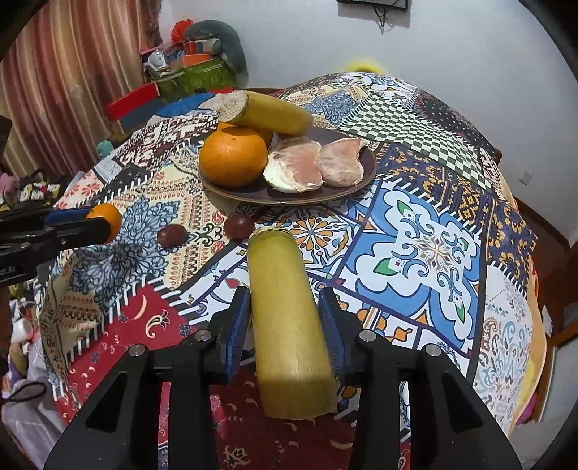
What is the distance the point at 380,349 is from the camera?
0.07m

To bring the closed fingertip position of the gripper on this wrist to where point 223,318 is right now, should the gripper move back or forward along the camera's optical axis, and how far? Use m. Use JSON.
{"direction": "back", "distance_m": 0.040}

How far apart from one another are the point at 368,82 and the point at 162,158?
0.46 metres

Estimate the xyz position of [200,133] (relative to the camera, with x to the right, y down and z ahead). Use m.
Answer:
(-0.122, -0.157, 0.290)

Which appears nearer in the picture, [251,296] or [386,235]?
[251,296]

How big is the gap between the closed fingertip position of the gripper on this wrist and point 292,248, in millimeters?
32

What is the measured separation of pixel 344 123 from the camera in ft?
1.09

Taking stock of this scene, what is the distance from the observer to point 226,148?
177mm

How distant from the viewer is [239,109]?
0.536 ft

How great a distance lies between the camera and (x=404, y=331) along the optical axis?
4.51 inches

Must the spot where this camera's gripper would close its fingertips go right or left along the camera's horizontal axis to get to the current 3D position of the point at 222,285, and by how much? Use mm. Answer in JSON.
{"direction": "left", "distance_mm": 42}

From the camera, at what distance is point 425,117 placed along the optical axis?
35.9cm

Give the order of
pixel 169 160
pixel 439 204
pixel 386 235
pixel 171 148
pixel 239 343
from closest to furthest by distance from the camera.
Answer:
pixel 239 343 → pixel 386 235 → pixel 439 204 → pixel 169 160 → pixel 171 148

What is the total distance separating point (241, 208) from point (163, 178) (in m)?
0.11

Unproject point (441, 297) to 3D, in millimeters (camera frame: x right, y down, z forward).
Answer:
(113, 41, 126)

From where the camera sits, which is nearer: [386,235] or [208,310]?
[208,310]

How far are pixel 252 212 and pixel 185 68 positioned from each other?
59.60 inches

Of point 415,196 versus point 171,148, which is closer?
point 415,196

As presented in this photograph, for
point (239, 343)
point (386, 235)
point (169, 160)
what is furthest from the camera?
point (169, 160)

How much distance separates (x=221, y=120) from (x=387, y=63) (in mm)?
1314

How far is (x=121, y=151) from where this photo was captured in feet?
1.11

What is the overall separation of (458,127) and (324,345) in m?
0.55

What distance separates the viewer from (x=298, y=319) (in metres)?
0.10

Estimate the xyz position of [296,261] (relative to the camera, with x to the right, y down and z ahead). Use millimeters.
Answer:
(8, 12, 126)

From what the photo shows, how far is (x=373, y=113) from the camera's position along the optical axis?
355mm

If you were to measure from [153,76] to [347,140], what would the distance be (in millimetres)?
1836

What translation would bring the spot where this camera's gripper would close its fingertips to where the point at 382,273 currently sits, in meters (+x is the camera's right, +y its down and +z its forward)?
(0.068, -0.013, 0.012)
